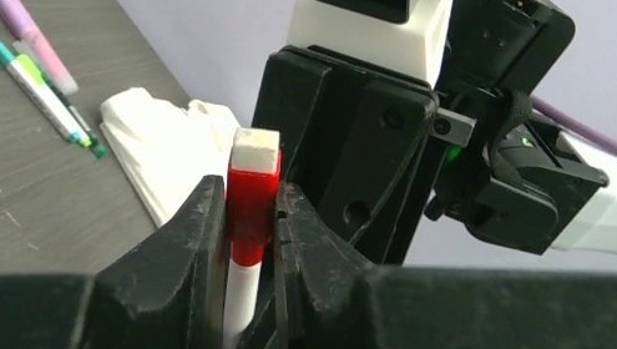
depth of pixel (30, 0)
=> 0.557 m
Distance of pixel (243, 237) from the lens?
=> 0.139 m
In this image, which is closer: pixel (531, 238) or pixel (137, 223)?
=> Pixel (531, 238)
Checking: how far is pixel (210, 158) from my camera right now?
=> 0.632 m
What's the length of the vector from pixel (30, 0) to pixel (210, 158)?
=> 0.269 m
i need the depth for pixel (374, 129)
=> 0.178 m
